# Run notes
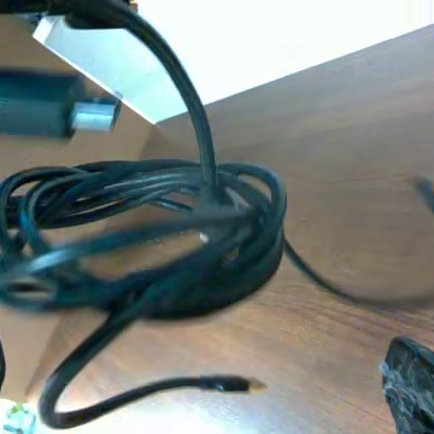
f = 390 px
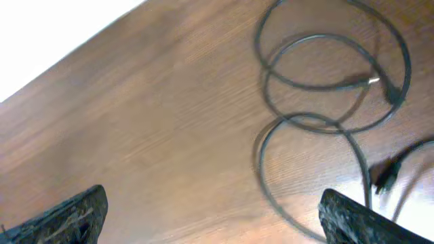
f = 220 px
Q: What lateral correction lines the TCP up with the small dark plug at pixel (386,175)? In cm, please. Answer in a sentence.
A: The off-center distance of the small dark plug at pixel (386,175) from the gripper centerline is 23.5 cm to the right.
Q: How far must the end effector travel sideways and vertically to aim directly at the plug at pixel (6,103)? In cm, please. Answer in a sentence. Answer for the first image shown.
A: Along its own axes, the gripper should go toward the plug at pixel (6,103) by 4.2 cm to the left and 5.8 cm up.
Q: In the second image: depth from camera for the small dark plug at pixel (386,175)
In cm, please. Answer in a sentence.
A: The camera sees the small dark plug at pixel (386,175) at a depth of 30.0 cm.
